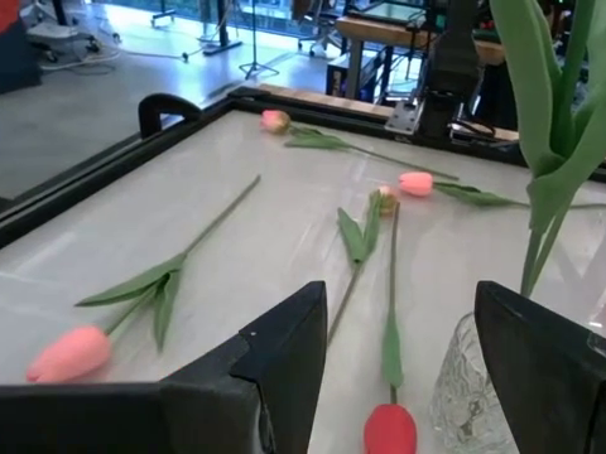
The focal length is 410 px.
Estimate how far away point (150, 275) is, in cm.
34.5
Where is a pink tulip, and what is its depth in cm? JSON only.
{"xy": [77, 353], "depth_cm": 26.0}
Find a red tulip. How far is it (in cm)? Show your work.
Location: (389, 435)
Endpoints: (365, 428), (415, 428)
Apparent span = 415 - 365 = 50 px
Real span ~ 3.1 cm
Distance = focal length * real span / apparent span = 410 * 3.1 / 50 = 25.4 cm
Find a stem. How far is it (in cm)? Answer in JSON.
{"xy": [246, 191], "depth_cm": 49.7}
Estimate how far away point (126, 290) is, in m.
0.326
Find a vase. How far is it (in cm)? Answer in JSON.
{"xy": [467, 416], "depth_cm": 23.8}
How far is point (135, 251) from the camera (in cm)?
38.4
